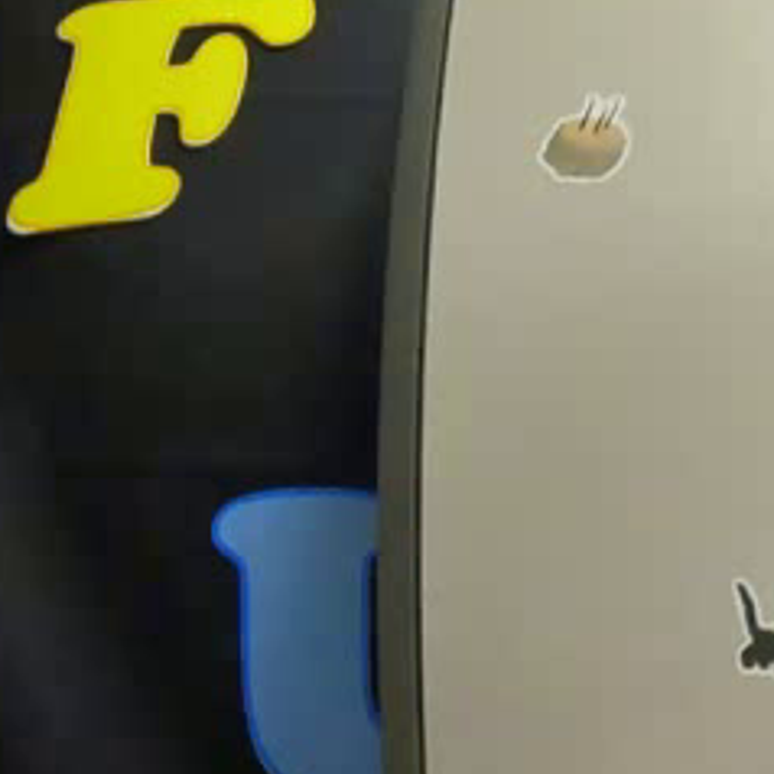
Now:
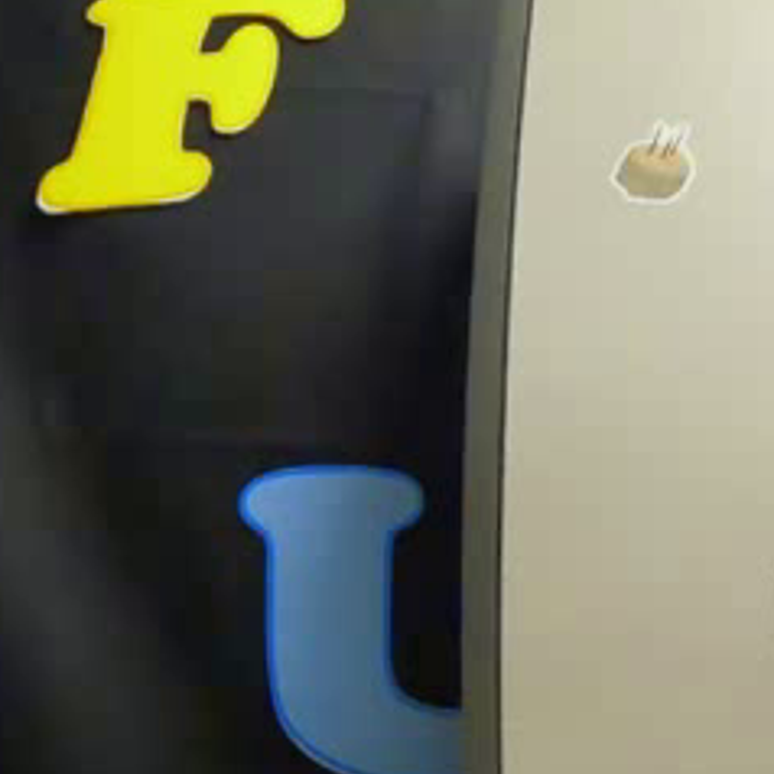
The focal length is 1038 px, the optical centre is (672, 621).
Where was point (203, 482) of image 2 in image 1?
[176, 507]
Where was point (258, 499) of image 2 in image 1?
[231, 524]
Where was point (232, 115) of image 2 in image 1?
[201, 127]
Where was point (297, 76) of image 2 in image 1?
[268, 84]
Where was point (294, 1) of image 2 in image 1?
[264, 8]
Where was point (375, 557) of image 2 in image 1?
[350, 583]
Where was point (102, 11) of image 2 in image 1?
[71, 26]
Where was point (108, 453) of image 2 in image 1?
[80, 476]
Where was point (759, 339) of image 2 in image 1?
[704, 325]
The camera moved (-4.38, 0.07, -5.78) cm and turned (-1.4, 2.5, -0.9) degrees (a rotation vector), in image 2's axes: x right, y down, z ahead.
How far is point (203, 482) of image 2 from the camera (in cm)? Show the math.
In image 1: (176, 507)
Lens distortion: too large to triangulate
Depth ~ 85.3 cm
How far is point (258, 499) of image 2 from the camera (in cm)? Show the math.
In image 1: (231, 524)
Lens distortion: too large to triangulate
Depth ~ 86.0 cm
